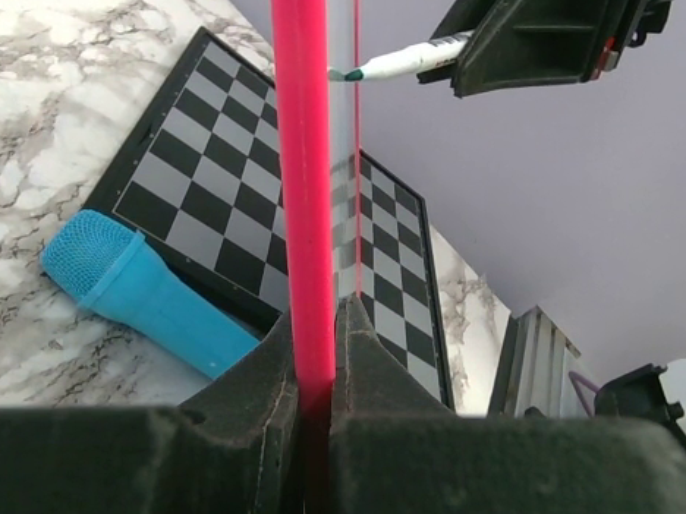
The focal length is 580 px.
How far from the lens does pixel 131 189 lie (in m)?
0.366

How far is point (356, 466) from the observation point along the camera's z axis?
0.108ft

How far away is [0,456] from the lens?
0.109 ft

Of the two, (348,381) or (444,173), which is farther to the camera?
(444,173)

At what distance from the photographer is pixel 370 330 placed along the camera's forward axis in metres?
0.118

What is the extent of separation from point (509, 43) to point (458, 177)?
1.687 ft

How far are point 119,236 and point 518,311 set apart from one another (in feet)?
1.950

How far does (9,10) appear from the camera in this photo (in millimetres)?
418

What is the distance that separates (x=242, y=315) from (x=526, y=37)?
241 millimetres

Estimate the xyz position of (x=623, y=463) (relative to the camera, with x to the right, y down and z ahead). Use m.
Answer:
(0.016, 0.012, 0.033)

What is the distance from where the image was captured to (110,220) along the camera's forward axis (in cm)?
30.9

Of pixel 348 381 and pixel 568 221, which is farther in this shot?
pixel 568 221

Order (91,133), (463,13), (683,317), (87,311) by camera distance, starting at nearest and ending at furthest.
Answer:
(463,13) → (87,311) → (91,133) → (683,317)

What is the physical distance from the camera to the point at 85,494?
0.105ft

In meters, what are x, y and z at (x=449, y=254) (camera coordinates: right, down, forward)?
(0.131, -0.004, 0.705)

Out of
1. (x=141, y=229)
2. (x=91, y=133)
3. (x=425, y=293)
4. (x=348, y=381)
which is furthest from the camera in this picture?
(x=425, y=293)

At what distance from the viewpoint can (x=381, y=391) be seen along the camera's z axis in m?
0.085

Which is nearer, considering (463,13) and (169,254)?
(463,13)

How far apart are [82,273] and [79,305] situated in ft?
0.067

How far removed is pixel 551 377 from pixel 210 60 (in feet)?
1.683

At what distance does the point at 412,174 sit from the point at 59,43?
450mm

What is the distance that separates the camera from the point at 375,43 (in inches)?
28.04

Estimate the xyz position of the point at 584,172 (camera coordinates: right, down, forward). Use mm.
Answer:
(289, -102, 678)
